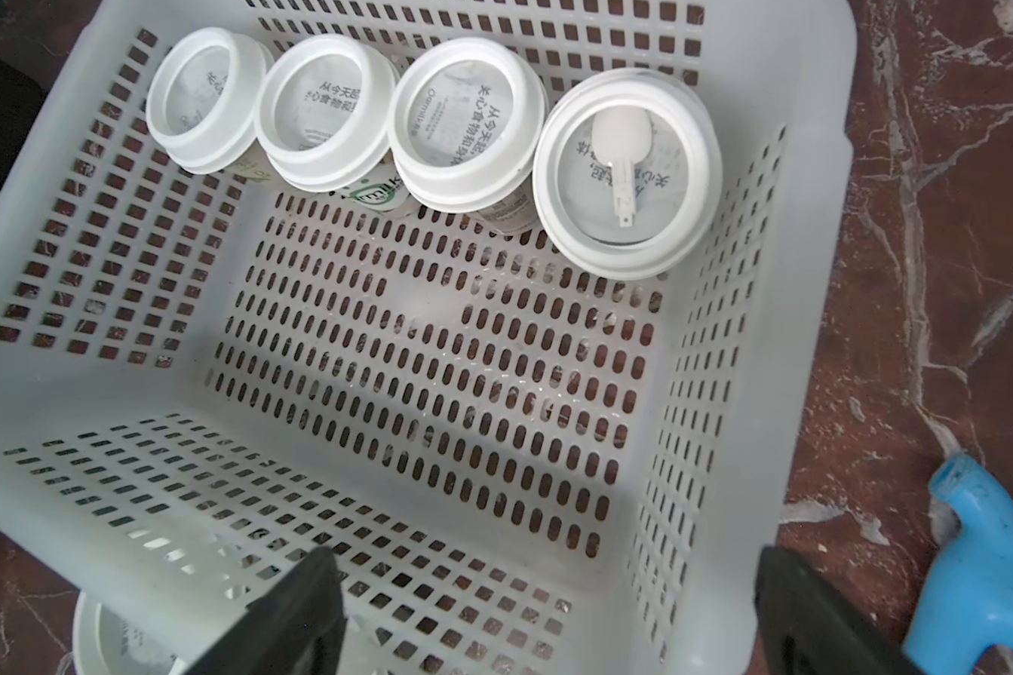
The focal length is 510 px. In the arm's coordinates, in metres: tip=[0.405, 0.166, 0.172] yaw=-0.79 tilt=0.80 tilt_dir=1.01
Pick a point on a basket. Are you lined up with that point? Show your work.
Basket: at (228, 378)
Where the gripper would land if lowered vertically: (623, 508)
Error right in the image ≈ -0.236 m
Error up in the image ≈ 0.063 m
Image right, in the arm's axes = (cos(yaw), sin(yaw)) = (cos(-0.79), sin(-0.79)) = (0.704, -0.710)
Image up, in the arm's axes = (-sin(yaw), cos(yaw)) = (0.710, 0.704)
Move = error right × image right + error up × image up = -0.236 × (0.704, -0.710) + 0.063 × (0.710, 0.704) = (-0.121, 0.212) m
Target = tip + move = (0.405, 0.166) + (-0.121, 0.212) = (0.284, 0.378) m
Distance to move = √((-0.121)² + 0.212²) = 0.244 m
Lined up (within 0.02 m)? 0.244 ≥ 0.02, so no
